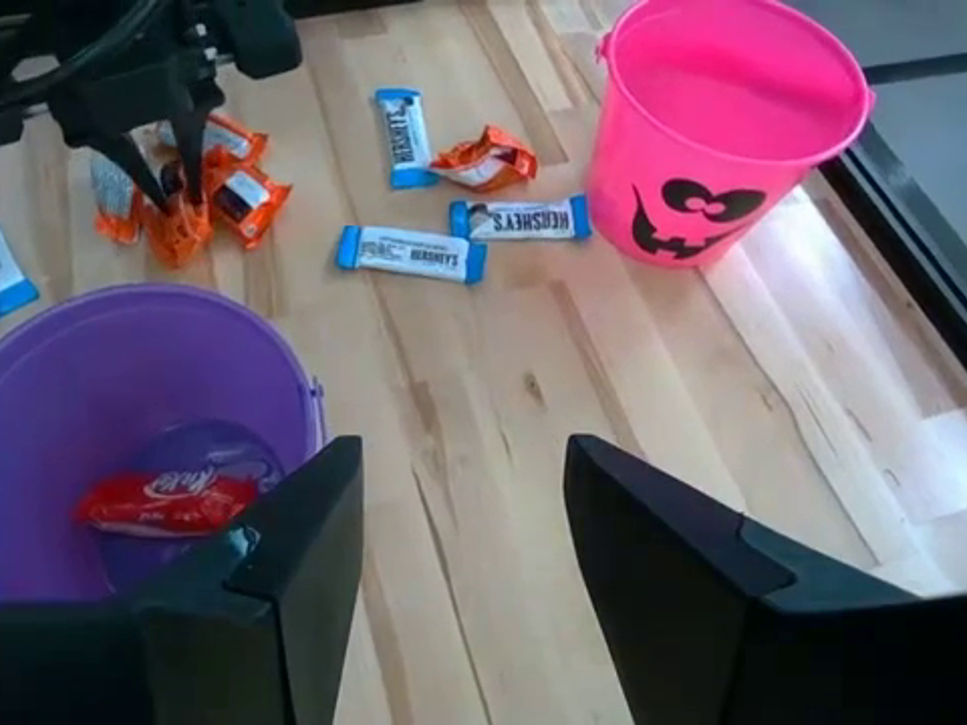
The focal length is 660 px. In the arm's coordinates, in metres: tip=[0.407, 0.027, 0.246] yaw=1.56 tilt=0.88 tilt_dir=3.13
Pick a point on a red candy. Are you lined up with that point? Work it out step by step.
Red candy: pixel (164, 496)
Going straight down, the gripper lands at: (444, 644)
Gap right in the picture ≈ -0.142 m
Gap up in the picture ≈ 0.064 m
Picture right, in the arm's axes = (cos(yaw), sin(yaw)) = (cos(1.56), sin(1.56)) = (0.011, 1.000)
Picture up, in the arm's axes = (-sin(yaw), cos(yaw)) = (-1.000, 0.011)
Move = gap right × picture right + gap up × picture up = -0.142 × (0.011, 1.000) + 0.064 × (-1.000, 0.011) = (-0.066, -0.141) m
New position = tip + move = (0.407, 0.027) + (-0.066, -0.141) = (0.341, -0.114) m
Length of the move = √((-0.066)² + (-0.141)²) = 0.156 m
Lined up (within 0.02 m)? 0.156 ≥ 0.02, so no
